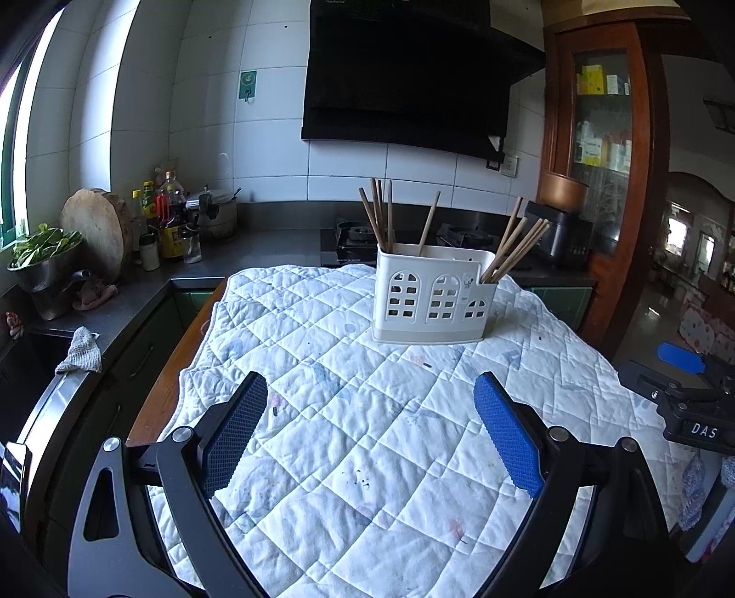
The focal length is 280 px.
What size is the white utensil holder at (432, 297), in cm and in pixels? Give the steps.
Actual size ≈ 15.7 cm
Edges: (431, 343), (438, 246)
Size in pixels = sqrt((438 - 431)^2 + (343 - 246)^2) = 97 px
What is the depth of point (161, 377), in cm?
32.2
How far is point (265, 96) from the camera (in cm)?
89.7
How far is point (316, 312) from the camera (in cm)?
51.2
